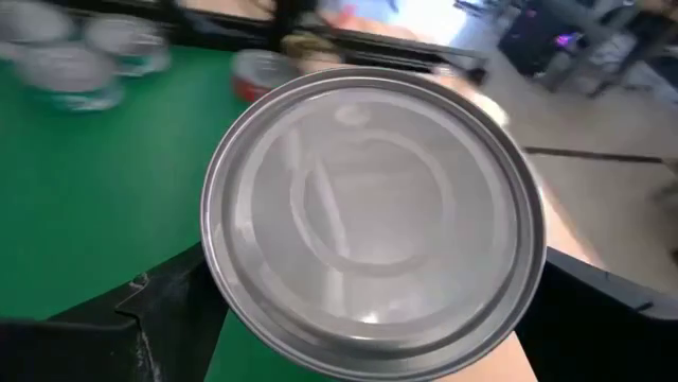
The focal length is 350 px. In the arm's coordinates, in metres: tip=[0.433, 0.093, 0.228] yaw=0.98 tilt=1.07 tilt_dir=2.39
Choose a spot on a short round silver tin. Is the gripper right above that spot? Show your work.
Short round silver tin: pixel (372, 216)
Going straight down, the gripper lands at: (370, 249)
Error right in the image ≈ -0.009 m
Error up in the image ≈ -0.006 m (as if seen from straight overhead; perspective puts the point's pixel above the landing spot)
Image right, in the arm's axes = (cos(yaw), sin(yaw)) = (cos(0.98), sin(0.98)) = (0.557, 0.830)
Image up, in the arm's axes = (-sin(yaw), cos(yaw)) = (-0.830, 0.557)
Move = error right × image right + error up × image up = -0.009 × (0.557, 0.830) + (-0.006) × (-0.830, 0.557) = (0.000, -0.011) m
Goal = tip + move = (0.433, 0.093) + (0.000, -0.011) = (0.433, 0.082) m
Distance to move = √(0.000² + (-0.011)²) = 0.011 m
Lined up (within 0.02 m)? 0.011 < 0.02, so yes
